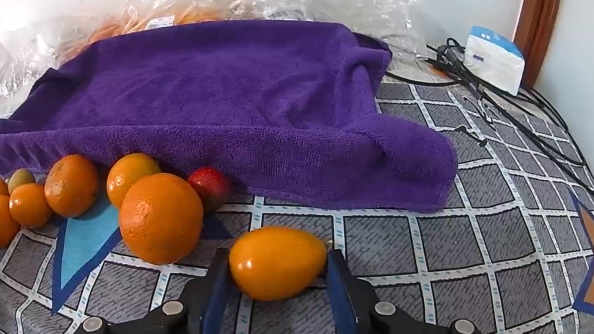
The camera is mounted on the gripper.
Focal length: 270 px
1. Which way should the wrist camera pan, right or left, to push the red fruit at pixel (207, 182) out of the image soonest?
right
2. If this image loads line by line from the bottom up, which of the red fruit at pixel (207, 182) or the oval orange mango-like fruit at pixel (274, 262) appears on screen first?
the oval orange mango-like fruit
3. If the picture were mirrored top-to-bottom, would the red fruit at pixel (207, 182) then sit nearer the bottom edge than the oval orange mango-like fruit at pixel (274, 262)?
yes
